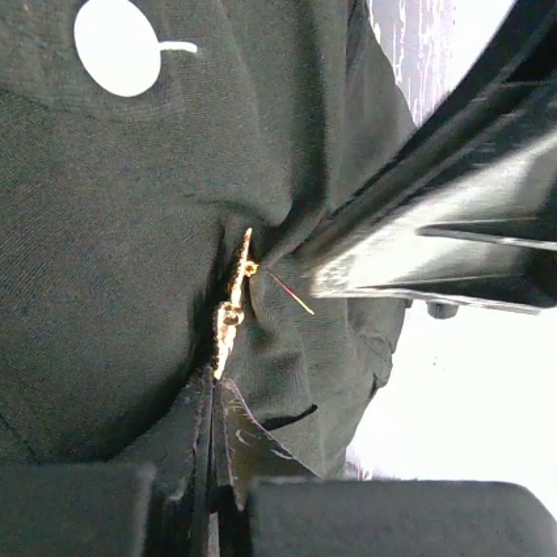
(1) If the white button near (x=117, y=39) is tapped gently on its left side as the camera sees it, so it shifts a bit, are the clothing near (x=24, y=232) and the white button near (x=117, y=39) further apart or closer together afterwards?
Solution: further apart
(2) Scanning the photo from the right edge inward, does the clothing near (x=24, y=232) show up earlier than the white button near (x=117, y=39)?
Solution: no
